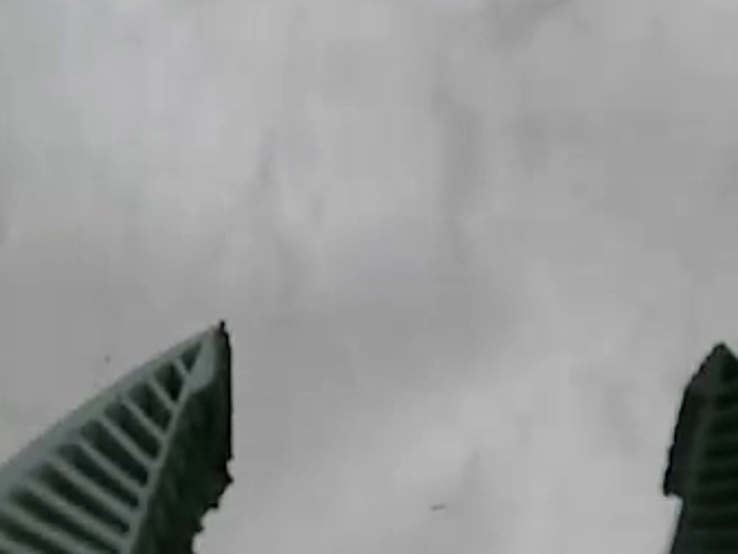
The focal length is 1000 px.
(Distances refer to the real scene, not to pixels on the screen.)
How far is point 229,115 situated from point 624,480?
7.7 cm

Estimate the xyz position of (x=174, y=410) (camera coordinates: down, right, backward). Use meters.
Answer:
(0.015, -0.022, -0.112)

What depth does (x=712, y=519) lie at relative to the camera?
0.10 m

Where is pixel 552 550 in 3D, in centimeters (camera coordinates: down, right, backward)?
(3.8, 2.5, -14.9)

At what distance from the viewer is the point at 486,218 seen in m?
0.15

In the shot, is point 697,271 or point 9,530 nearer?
point 9,530

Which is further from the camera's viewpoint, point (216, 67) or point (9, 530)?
point (216, 67)

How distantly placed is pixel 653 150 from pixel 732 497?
0.192ft

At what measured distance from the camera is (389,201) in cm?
15.0

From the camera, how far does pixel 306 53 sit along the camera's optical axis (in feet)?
0.49

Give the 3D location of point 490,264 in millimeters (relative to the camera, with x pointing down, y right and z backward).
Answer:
(-2, 18, -149)

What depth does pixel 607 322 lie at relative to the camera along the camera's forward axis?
0.15 metres

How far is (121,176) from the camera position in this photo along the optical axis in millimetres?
152

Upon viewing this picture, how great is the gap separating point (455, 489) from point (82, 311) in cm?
6.2

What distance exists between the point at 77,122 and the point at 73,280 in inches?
0.98

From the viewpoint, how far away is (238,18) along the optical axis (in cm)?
15.1

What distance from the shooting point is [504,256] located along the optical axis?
5.86 inches

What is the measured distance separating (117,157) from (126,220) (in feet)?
0.03

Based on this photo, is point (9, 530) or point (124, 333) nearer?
point (9, 530)

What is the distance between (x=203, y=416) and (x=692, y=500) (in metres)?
0.05

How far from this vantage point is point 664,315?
0.15m
